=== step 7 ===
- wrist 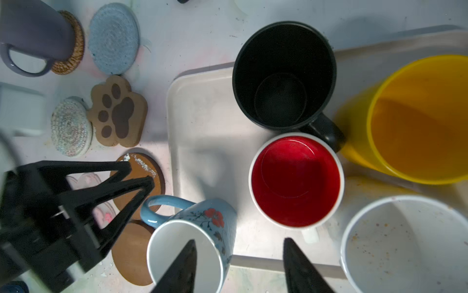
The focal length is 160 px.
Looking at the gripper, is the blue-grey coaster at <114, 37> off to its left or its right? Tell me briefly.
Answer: Confirmed: left.
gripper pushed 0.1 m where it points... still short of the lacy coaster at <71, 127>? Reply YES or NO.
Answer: YES.
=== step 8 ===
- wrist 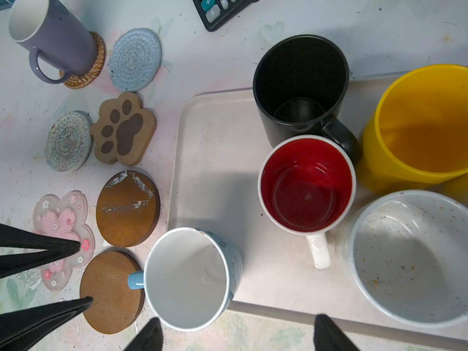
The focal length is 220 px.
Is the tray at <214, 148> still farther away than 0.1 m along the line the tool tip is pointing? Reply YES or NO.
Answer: YES.
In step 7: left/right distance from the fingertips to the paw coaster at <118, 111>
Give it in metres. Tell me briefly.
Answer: Close to 0.207 m to the left.
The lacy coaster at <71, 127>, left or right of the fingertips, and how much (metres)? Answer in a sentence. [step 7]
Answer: It comes to 0.323 m to the left.
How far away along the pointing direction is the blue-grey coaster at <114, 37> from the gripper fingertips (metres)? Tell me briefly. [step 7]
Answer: Approximately 0.277 m.
